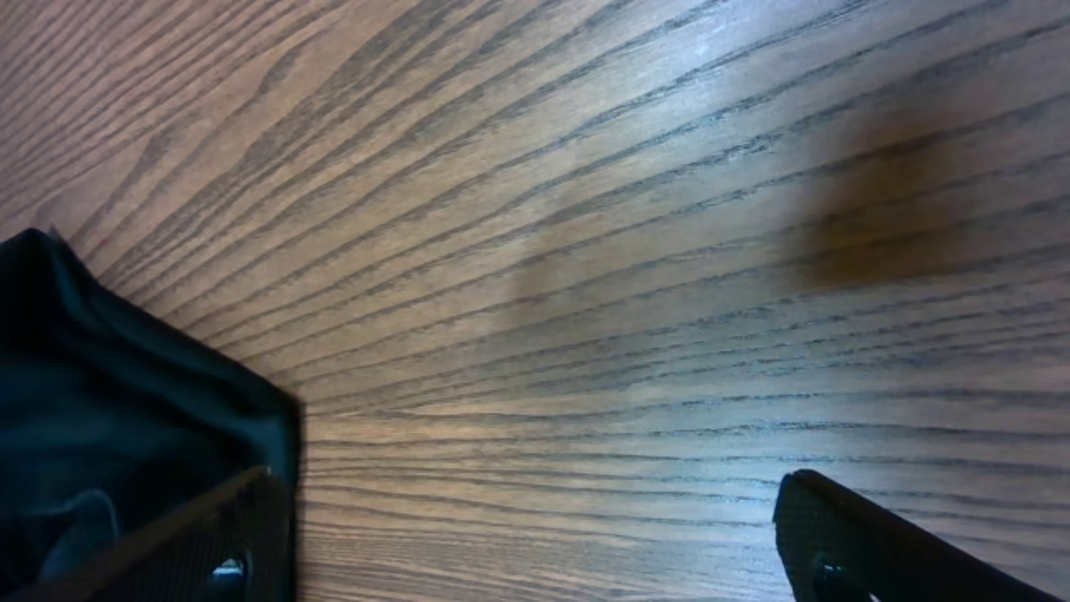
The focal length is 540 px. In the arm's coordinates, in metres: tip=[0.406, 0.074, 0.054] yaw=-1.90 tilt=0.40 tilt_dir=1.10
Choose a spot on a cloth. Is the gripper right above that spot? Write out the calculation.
Cloth: at (139, 418)
Going straight down, the gripper lands at: (620, 351)
Offset right in the picture ≈ -0.213 m
Offset up in the picture ≈ -0.073 m
Picture right, in the arm's axes = (cos(yaw), sin(yaw)) = (cos(-1.90), sin(-1.90)) = (-0.323, -0.946)
Picture up, in the arm's axes = (-sin(yaw), cos(yaw)) = (0.946, -0.323)
Move = offset right · picture right + offset up · picture up = -0.213 · (-0.323, -0.946) + (-0.073) · (0.946, -0.323) = (0.000, 0.225) m
Target = tip + move = (0.406, 0.074) + (0.000, 0.225) = (0.406, 0.299) m
Length of the move = √(0.000² + 0.225²) = 0.225 m
Lined up (within 0.02 m)? 0.225 ≥ 0.02, so no
